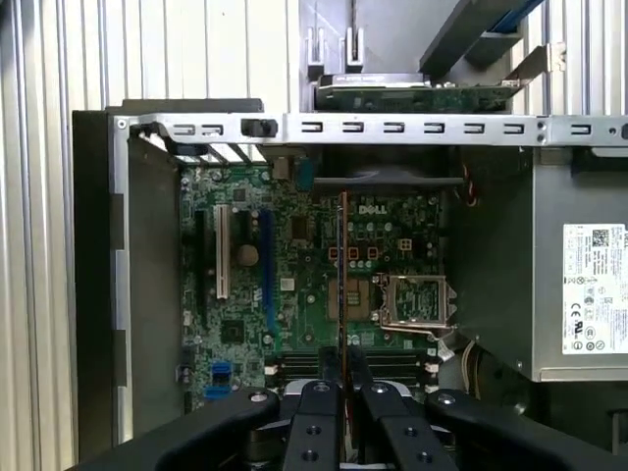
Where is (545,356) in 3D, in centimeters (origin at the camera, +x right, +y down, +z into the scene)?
(13.8, 7.0, 22.9)

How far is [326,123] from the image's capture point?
208 mm

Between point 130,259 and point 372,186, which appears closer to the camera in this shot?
point 130,259

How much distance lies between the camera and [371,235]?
0.368 metres

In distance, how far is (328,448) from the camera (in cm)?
8.3

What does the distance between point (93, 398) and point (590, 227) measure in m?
0.302

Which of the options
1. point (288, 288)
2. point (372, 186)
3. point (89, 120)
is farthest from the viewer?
point (288, 288)

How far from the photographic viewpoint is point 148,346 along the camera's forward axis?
0.984ft

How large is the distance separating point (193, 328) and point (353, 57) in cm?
29.3

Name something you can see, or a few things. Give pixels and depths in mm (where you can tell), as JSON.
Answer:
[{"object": "ram", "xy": [341, 265]}, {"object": "silver processor socket", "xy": [413, 299], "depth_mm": 370}]

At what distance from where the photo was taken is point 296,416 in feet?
0.324

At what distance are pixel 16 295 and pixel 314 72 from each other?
36.2 cm

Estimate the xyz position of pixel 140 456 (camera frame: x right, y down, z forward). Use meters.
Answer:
(-0.037, 0.046, 0.081)

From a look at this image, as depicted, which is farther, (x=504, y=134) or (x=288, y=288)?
(x=288, y=288)

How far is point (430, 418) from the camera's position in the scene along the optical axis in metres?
0.108

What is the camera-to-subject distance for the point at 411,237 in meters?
0.368

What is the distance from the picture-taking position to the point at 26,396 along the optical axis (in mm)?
378

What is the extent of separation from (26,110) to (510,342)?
1.537 ft
